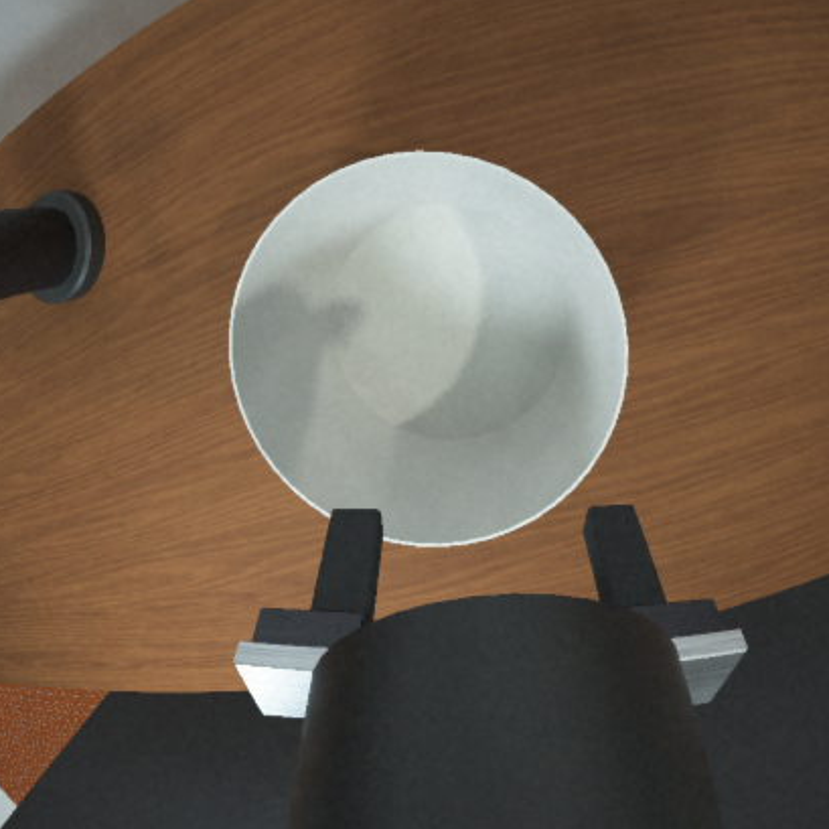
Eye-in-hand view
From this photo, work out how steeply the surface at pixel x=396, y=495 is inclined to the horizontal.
86 deg
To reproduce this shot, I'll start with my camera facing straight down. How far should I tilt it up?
20 deg
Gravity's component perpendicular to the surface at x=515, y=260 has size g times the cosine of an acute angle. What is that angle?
0 deg
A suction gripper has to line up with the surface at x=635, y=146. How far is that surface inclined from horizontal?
0 deg
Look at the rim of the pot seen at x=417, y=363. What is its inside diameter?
6.9 inches
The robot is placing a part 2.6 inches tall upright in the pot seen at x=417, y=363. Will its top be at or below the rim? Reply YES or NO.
YES
